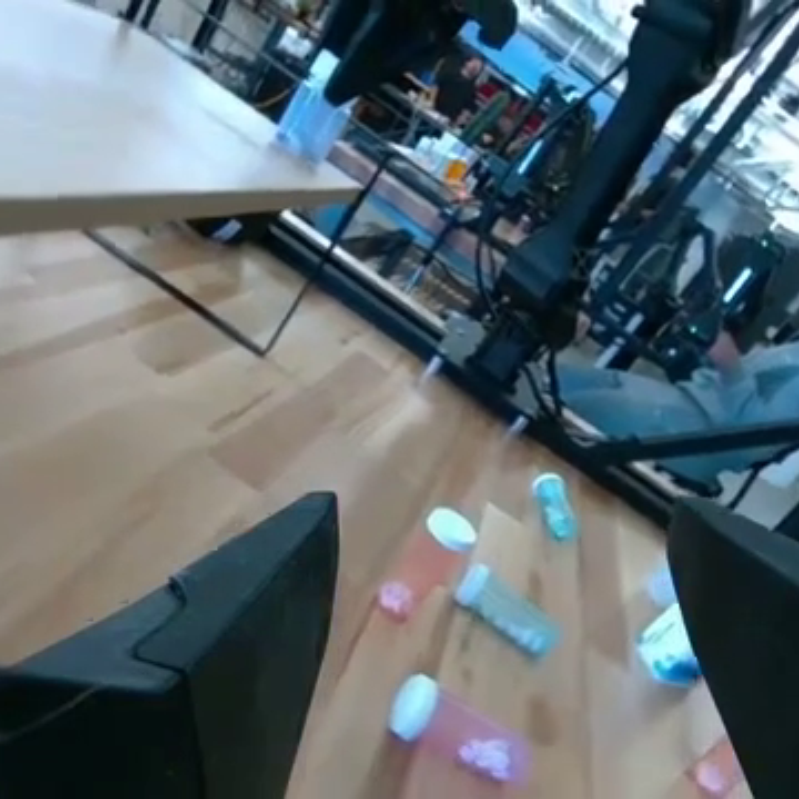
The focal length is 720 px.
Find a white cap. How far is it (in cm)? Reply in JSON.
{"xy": [416, 700], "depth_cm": 31.9}
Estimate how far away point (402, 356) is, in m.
0.73
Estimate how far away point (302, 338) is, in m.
0.62
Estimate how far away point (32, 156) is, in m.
0.21
